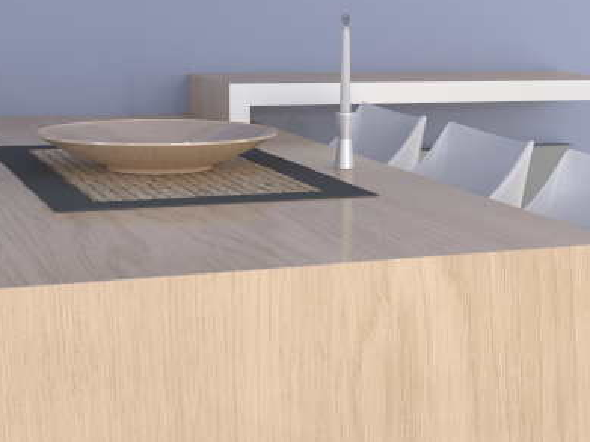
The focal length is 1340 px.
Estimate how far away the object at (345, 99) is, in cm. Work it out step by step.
Edges: (342, 15), (347, 169)
Physical span ≈ 33.7 cm
Apparent span = √((347 - 342)² + (169 - 15)²) = 154 px
Distance from the camera = focal length × physical span / apparent span = 1340 × 33.7 / 154 = 293.2 cm
